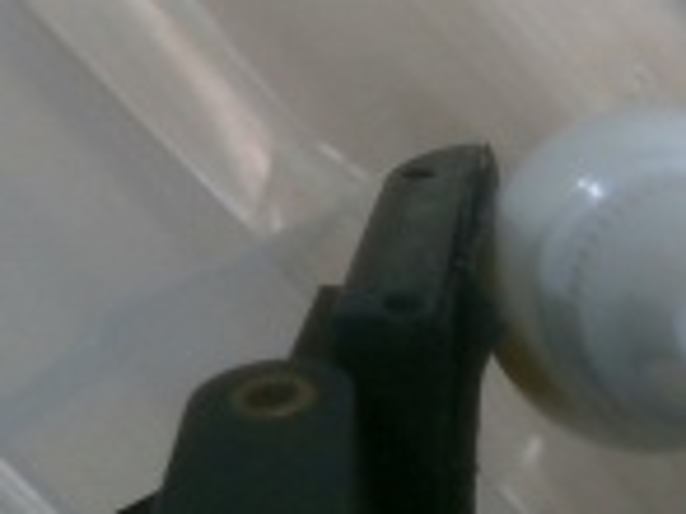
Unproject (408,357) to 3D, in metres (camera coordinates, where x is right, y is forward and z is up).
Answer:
(0.005, 0.076, -0.007)

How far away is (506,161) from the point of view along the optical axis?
0.585 feet

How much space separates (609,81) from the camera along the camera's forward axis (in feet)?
0.56

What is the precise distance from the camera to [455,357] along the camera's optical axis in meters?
0.08

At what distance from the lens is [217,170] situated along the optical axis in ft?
0.62

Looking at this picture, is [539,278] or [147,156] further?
[147,156]

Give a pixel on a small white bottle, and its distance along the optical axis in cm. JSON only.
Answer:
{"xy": [660, 278], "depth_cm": 7.7}

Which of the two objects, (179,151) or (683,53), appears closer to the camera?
(683,53)

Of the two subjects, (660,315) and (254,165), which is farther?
(254,165)

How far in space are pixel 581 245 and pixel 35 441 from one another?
14.9 cm

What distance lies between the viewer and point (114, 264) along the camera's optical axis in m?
0.20

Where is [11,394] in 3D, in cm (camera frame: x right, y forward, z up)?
(-6.0, 20.6, -2.5)

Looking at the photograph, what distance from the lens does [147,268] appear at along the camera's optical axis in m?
0.20

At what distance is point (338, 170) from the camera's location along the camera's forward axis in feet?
0.61

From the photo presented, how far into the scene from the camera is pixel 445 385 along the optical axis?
0.251 ft

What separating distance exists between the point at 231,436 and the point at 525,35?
4.79 inches

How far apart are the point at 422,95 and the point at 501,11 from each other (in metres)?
0.02
